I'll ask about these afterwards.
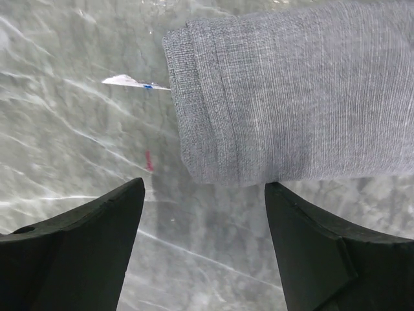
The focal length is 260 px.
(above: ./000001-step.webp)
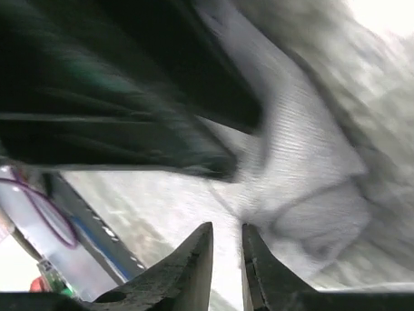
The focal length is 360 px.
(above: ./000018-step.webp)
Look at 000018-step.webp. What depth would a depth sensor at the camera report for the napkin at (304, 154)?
137 mm

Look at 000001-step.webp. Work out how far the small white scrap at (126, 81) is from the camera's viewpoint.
141 mm

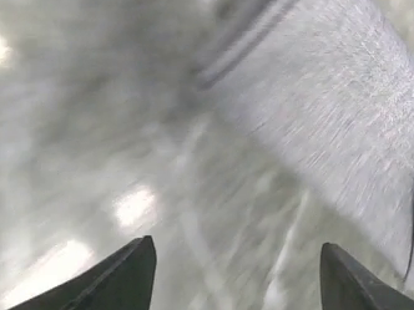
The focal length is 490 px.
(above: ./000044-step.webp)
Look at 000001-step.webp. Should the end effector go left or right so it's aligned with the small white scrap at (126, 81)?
left

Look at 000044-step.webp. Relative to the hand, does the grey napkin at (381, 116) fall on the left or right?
right

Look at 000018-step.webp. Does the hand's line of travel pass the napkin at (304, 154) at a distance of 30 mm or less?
nope

